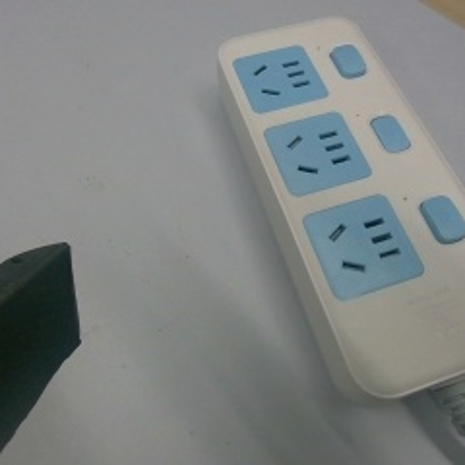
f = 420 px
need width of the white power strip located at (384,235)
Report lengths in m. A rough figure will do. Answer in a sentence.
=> The real-world width of the white power strip located at (384,235) is close to 0.07 m.
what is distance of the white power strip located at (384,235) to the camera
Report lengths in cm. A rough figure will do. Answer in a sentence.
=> The depth of the white power strip located at (384,235) is 15 cm.
